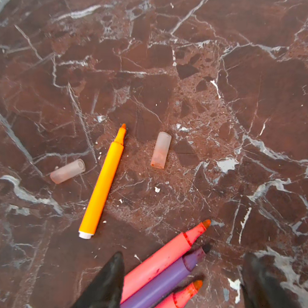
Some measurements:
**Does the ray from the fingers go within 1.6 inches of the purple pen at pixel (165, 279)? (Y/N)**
N

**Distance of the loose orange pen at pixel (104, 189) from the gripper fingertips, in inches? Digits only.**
5.9

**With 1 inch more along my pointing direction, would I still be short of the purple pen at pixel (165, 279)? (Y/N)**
Y

